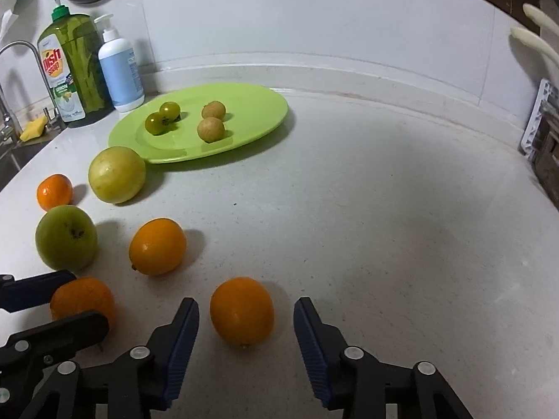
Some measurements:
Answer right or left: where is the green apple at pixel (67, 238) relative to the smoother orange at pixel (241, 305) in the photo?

left

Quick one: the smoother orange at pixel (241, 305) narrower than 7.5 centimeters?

yep

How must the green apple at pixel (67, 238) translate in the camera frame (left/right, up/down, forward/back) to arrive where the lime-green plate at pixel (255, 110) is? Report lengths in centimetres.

13.1 centimeters right; 15.6 centimeters up; 15.1 centimeters forward

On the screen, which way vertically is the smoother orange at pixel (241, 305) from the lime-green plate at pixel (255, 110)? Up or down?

down

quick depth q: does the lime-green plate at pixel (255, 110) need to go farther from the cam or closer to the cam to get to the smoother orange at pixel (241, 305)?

closer

